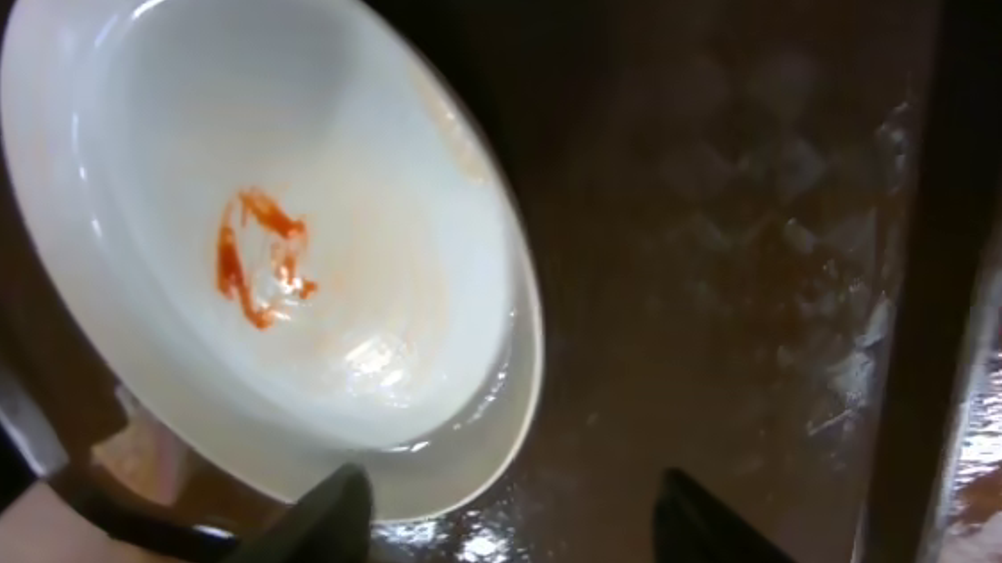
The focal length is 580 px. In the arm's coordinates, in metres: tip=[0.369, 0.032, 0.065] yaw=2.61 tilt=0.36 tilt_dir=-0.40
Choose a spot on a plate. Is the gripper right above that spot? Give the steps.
Plate: pixel (266, 198)
Going straight down, the gripper lands at: (604, 299)
Error right in the picture ≈ -0.106 m
Error up in the picture ≈ 0.016 m
Picture right, in the arm's axes = (cos(yaw), sin(yaw)) = (cos(2.61), sin(2.61)) = (-0.862, 0.507)
Picture up, in the arm's axes = (-sin(yaw), cos(yaw)) = (-0.507, -0.862)
Move = error right · picture right + error up · picture up = -0.106 · (-0.862, 0.507) + 0.016 · (-0.507, -0.862) = (0.083, -0.068) m
Goal = tip + move = (0.369, 0.032) + (0.083, -0.068) = (0.452, -0.036) m
Distance to move = √(0.083² + (-0.068)²) = 0.107 m
Lined up (within 0.02 m)? 0.107 ≥ 0.02, so no
